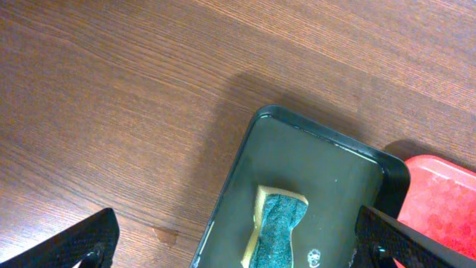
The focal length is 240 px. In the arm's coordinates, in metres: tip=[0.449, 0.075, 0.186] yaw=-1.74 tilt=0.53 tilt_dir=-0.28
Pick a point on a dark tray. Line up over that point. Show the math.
Dark tray: at (298, 157)
Where the gripper would land: (227, 174)
Offset right in the image ≈ 0.086 m
Offset up in the image ≈ 0.021 m
Image right, in the arm's axes = (cos(yaw), sin(yaw)) = (cos(-1.74), sin(-1.74)) = (-0.168, -0.986)
Image up, in the arm's axes = (-sin(yaw), cos(yaw)) = (0.986, -0.168)
Move = offset right · image right + offset up · image up = 0.086 · (-0.168, -0.986) + 0.021 · (0.986, -0.168) = (0.006, -0.088) m
New position = tip + move = (0.449, 0.075) + (0.006, -0.088) = (0.455, -0.013) m
Length of the move = √(0.006² + (-0.088)²) = 0.088 m
Lined up to begin with (within 0.02 m)? 0.088 ≥ 0.02, so no
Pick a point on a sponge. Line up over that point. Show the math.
Sponge: at (281, 205)
Where the gripper would land: (227, 174)
Offset right in the image ≈ 0.058 m
Offset up in the image ≈ -0.031 m
Image right, in the arm's axes = (cos(yaw), sin(yaw)) = (cos(-1.74), sin(-1.74)) = (-0.168, -0.986)
Image up, in the arm's axes = (-sin(yaw), cos(yaw)) = (0.986, -0.168)
Move = offset right · image right + offset up · image up = 0.058 · (-0.168, -0.986) + (-0.031) · (0.986, -0.168) = (-0.040, -0.052) m
New position = tip + move = (0.449, 0.075) + (-0.040, -0.052) = (0.409, 0.023) m
Length of the move = √((-0.040)² + (-0.052)²) = 0.066 m
Lined up to begin with (within 0.02 m)? 0.066 ≥ 0.02, so no
